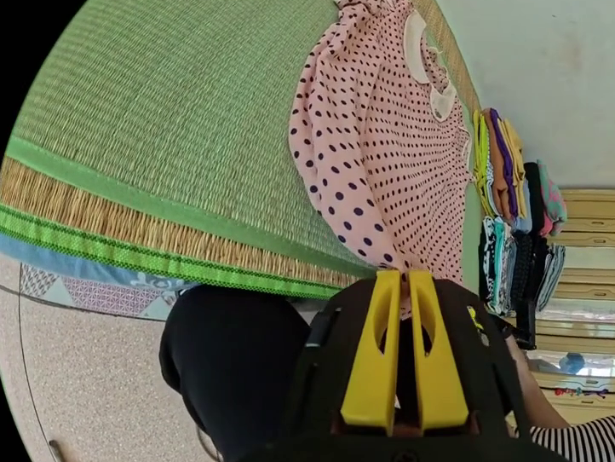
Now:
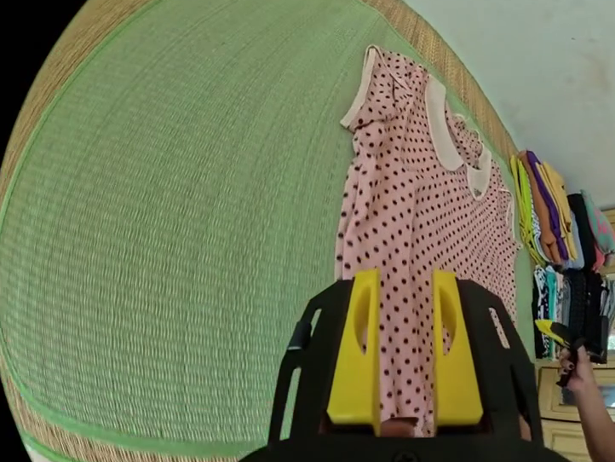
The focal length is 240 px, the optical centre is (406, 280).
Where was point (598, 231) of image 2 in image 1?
[549, 198]
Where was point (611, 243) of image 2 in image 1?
[560, 210]
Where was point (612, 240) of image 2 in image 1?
[562, 208]
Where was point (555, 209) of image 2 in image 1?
[510, 159]
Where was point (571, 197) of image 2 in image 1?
[527, 164]
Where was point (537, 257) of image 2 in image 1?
[488, 208]
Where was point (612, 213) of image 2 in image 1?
[565, 192]
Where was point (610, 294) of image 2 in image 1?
[555, 257]
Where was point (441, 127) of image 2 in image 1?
[415, 47]
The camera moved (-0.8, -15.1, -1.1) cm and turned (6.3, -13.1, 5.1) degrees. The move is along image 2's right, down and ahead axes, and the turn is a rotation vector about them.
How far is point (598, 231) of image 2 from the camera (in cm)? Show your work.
In image 1: (549, 198)
Lens distortion: too large to triangulate
Estimated depth ≈ 96.2 cm
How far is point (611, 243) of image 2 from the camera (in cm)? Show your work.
In image 1: (560, 210)
Lens distortion: too large to triangulate
Estimated depth ≈ 92.6 cm
